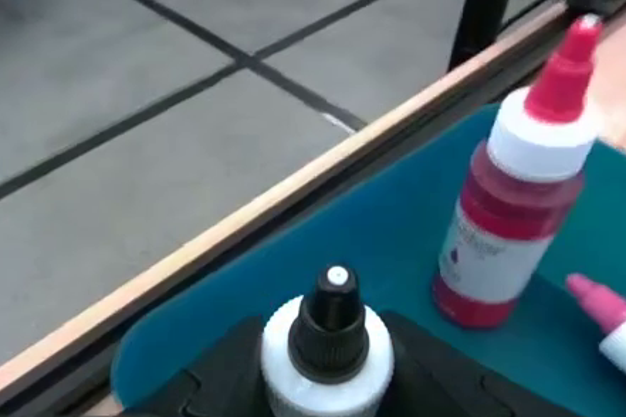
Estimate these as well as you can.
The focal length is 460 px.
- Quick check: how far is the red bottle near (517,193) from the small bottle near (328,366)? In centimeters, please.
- 9.3 centimeters
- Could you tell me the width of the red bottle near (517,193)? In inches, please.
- 1.3 inches
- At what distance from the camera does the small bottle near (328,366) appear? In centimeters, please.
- 8.3 centimeters
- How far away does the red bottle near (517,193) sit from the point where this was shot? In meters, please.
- 0.139 meters
